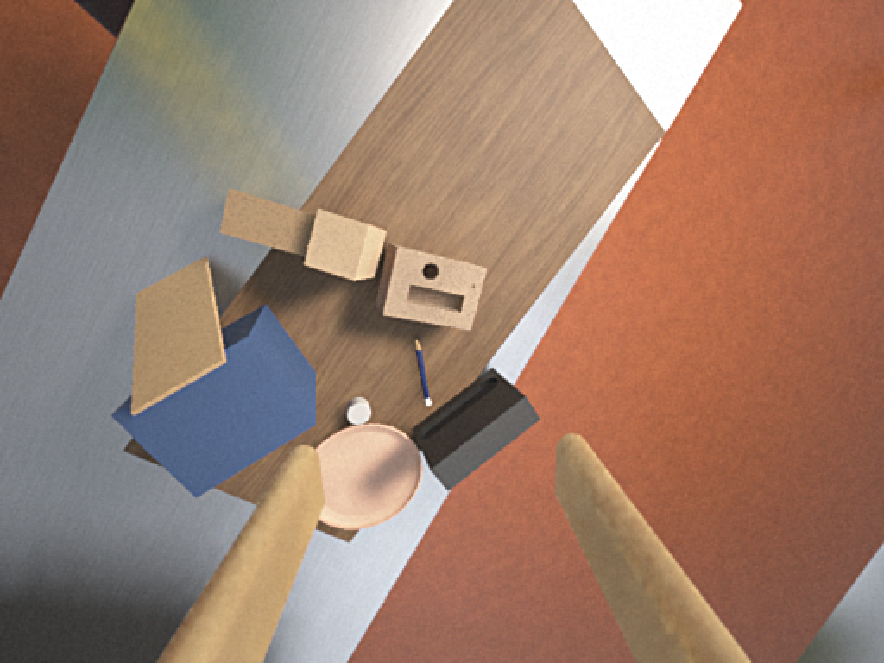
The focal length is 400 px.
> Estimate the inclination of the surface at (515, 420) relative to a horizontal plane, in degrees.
0
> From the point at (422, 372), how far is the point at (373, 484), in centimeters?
17
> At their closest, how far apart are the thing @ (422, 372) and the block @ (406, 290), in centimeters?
3
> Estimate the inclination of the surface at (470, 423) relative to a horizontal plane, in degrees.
90
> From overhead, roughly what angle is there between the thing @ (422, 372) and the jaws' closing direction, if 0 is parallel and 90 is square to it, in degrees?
83
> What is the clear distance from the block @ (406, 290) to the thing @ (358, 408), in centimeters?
12
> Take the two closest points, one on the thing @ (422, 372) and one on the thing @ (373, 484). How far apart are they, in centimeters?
5
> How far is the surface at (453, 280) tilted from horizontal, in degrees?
0
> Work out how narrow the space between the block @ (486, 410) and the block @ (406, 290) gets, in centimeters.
9
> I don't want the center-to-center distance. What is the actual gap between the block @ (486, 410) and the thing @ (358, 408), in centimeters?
7
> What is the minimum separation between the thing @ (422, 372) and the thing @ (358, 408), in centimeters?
7
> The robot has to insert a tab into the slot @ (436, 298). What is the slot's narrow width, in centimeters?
2
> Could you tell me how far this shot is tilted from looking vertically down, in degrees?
23
